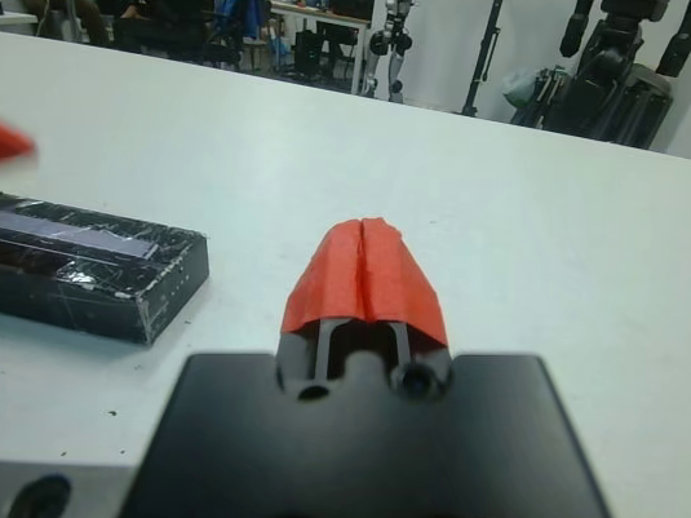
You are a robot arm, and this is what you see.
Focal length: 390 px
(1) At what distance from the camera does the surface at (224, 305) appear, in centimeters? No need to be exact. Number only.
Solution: 19
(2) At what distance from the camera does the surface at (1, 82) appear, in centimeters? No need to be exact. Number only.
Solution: 43
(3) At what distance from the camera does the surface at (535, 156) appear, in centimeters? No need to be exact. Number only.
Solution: 48
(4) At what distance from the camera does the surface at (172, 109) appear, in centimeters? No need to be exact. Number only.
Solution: 43
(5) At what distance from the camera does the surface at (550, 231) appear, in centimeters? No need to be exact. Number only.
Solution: 31
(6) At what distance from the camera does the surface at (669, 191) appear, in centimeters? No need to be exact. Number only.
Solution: 44
